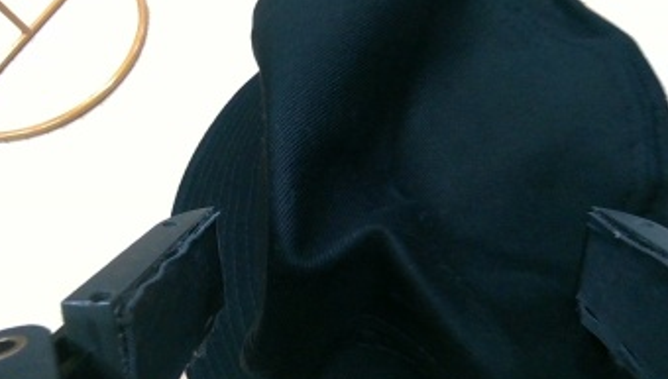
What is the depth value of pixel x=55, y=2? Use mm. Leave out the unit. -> 311
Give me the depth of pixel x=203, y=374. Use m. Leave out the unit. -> 0.206
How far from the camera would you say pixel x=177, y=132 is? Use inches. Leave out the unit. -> 10.5
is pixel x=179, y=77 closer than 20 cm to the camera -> Nope
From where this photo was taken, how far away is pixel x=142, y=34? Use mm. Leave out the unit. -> 294
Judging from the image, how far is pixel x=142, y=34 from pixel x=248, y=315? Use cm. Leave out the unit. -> 20.3
